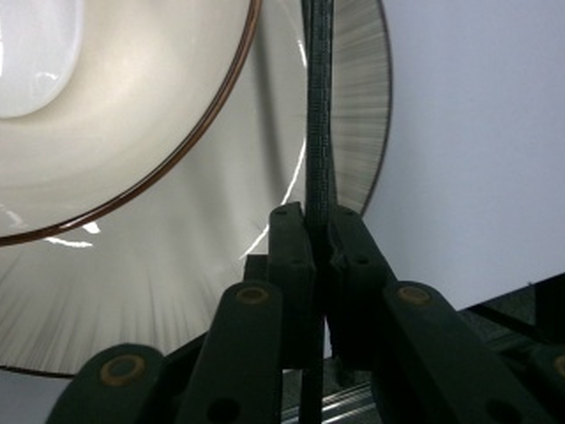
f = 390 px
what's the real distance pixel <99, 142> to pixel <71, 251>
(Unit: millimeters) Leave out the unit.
45
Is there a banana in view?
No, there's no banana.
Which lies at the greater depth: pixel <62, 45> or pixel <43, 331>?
pixel <43, 331>
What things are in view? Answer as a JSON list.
["cream bowl with brown rim", "plate with dark rim", "white object inside the bowl", "long thin black object", "black gripper", "white surface"]
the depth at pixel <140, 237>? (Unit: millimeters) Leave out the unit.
143
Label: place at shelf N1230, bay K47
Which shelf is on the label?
The label says shelf N1230.
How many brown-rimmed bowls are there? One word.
One
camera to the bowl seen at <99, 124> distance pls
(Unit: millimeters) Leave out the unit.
119
